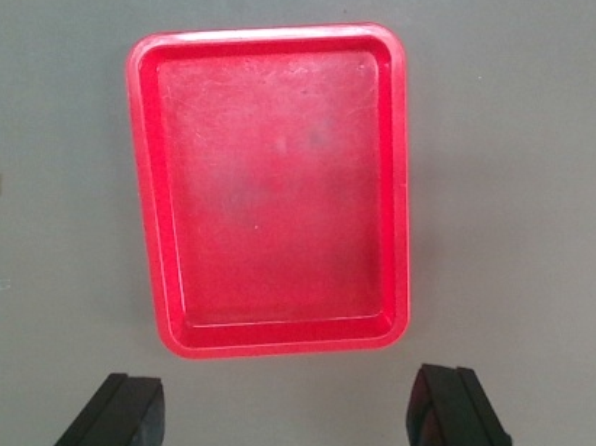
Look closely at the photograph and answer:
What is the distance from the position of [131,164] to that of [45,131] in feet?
0.296

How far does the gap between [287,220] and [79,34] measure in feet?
0.904

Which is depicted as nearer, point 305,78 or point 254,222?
point 305,78

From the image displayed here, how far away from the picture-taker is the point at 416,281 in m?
0.609

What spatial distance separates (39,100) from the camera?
0.566m

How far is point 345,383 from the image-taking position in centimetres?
64.2

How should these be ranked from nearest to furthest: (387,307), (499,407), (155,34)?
(155,34)
(387,307)
(499,407)

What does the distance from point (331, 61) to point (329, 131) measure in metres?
0.069

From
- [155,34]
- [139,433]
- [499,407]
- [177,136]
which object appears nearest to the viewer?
[139,433]

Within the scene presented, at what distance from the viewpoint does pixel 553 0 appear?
52.8cm

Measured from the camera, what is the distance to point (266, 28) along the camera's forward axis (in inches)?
21.36

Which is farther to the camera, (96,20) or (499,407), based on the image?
(499,407)

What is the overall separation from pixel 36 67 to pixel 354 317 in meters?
0.415

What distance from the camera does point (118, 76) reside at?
1.830 ft

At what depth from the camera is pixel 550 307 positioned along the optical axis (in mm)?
614

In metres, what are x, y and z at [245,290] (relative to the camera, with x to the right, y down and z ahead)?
(-0.055, 0.072, 0.613)

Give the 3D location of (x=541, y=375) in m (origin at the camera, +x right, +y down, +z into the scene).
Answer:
(0.281, 0.176, 0.636)

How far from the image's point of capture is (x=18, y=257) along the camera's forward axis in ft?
2.002

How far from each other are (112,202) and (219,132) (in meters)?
0.135

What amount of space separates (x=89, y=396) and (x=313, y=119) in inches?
15.85

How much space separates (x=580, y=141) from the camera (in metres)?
0.564

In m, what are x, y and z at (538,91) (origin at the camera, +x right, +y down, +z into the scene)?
(0.245, -0.133, 0.552)

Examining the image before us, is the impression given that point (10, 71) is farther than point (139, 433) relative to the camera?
Yes
